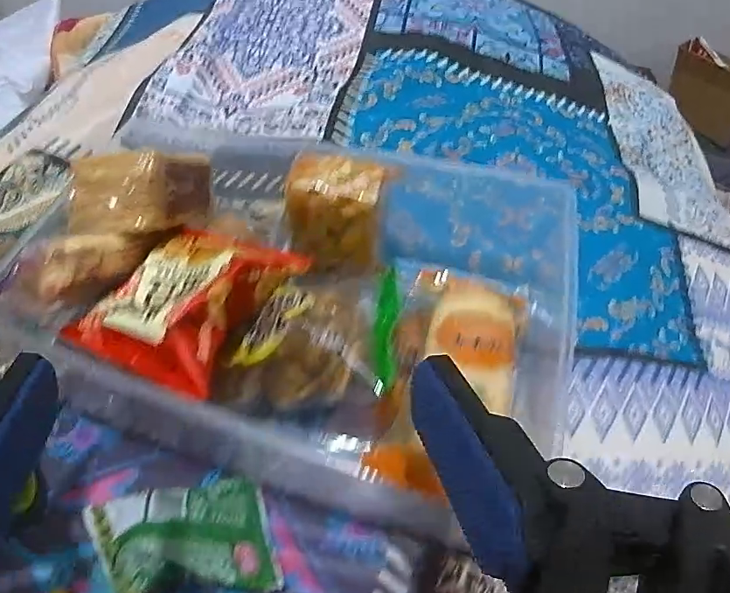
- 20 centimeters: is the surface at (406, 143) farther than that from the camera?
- yes
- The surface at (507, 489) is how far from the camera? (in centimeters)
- 7.8 centimeters
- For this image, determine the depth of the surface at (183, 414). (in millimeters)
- 181 millimeters
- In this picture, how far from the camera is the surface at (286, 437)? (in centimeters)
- 17.5 centimeters
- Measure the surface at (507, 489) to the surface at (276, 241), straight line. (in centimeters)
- 26.3 centimeters
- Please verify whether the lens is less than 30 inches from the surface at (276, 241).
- yes
